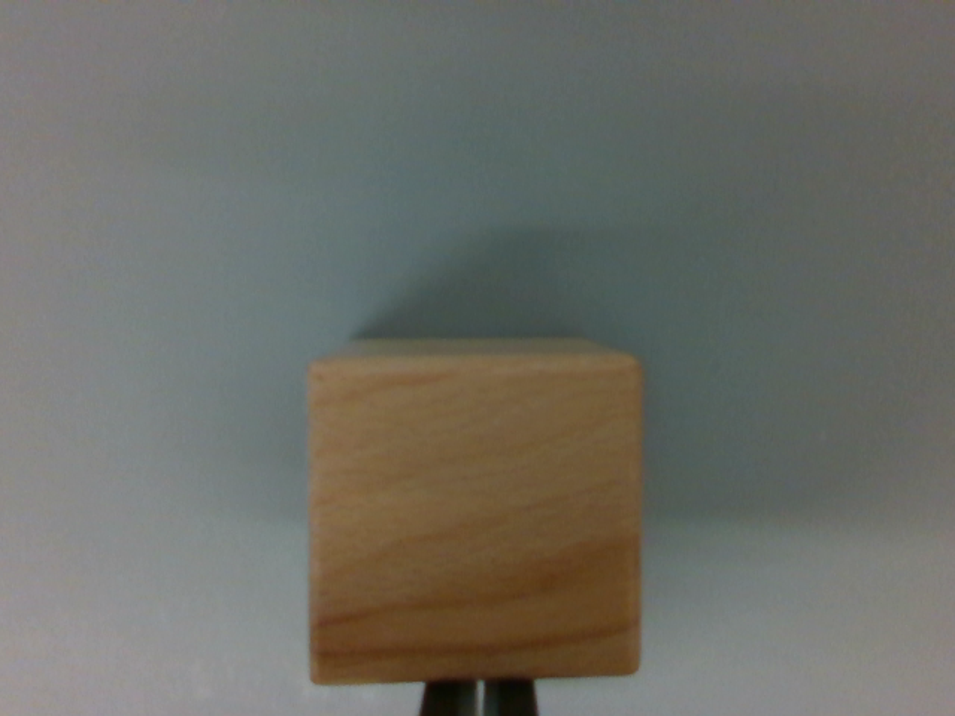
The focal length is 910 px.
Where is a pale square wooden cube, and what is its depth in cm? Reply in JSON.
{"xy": [475, 463], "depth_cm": 11.4}
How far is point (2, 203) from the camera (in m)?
0.15
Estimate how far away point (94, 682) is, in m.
0.16
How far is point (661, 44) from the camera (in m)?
0.15
